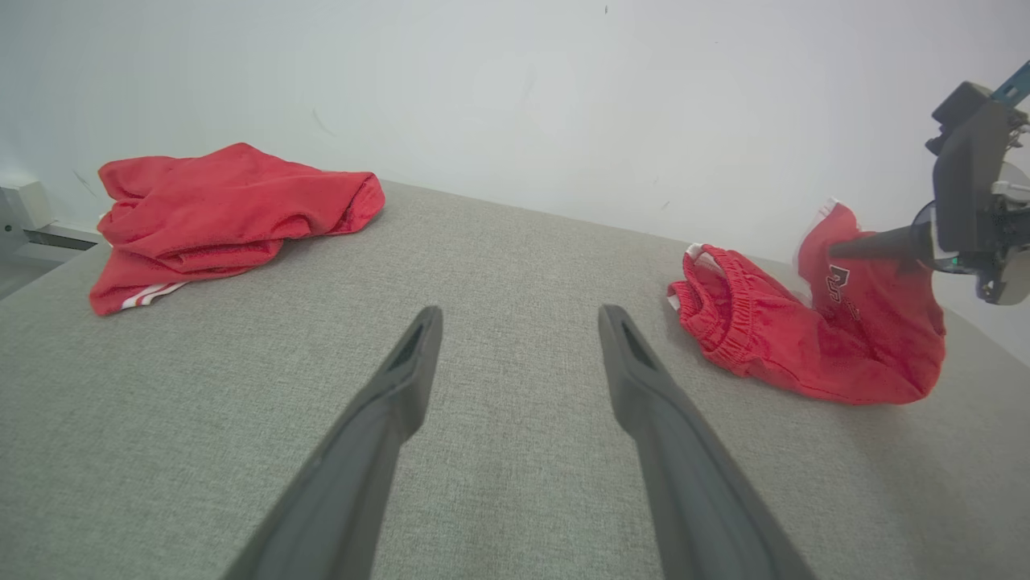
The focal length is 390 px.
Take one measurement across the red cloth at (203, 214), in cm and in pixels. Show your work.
Physical size ≈ 21.0 cm
Edge pixels: (106, 239), (367, 172)
Size in the image = √((367 − 106)² + (239 − 172)²) = 269 px
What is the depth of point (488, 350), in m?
0.271
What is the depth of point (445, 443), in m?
0.217
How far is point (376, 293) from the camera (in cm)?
29.6
